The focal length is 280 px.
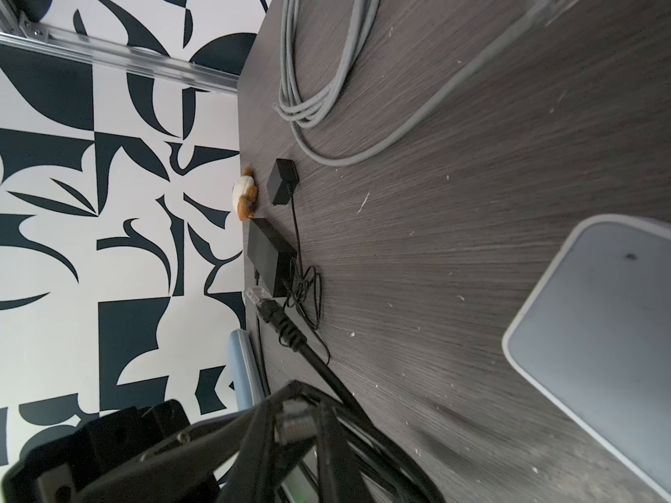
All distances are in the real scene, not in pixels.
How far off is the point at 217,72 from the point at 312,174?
49.9 centimetres

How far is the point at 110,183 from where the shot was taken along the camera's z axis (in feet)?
1.783

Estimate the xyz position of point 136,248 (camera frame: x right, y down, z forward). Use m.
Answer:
(-0.433, -0.006, 0.565)

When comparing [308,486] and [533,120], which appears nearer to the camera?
[533,120]

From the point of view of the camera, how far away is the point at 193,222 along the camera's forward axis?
2.067 ft

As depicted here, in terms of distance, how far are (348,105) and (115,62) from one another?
0.593 meters

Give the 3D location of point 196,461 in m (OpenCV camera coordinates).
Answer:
(-0.048, 0.068, 0.091)

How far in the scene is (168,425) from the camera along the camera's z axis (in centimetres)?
13.6

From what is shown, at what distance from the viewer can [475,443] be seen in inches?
6.88

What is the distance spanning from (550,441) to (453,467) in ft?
0.218

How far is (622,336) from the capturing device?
0.108 m

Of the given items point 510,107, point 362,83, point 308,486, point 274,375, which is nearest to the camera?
point 510,107

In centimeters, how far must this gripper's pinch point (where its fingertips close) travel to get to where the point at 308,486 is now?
36.1

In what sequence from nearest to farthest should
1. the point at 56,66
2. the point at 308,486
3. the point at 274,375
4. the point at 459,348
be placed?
the point at 459,348
the point at 308,486
the point at 274,375
the point at 56,66

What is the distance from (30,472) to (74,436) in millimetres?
16

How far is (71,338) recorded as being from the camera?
0.499 m

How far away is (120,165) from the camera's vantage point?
55.4cm

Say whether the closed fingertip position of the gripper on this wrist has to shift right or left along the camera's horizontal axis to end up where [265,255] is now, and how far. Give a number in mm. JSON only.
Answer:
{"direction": "left", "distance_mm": 93}

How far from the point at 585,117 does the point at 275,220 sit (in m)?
0.370

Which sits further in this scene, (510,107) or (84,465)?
(510,107)

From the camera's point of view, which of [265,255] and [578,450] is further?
[265,255]

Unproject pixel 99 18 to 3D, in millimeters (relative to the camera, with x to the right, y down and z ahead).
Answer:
(-435, -403, 473)

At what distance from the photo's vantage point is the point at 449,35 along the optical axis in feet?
0.608

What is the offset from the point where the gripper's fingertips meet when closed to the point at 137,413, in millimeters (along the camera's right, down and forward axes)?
(-89, 26, 39)

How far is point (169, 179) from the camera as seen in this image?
0.605 metres

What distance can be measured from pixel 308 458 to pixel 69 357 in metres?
0.510

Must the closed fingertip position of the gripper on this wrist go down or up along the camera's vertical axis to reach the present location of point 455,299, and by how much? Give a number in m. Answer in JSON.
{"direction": "up", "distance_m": 0.023}
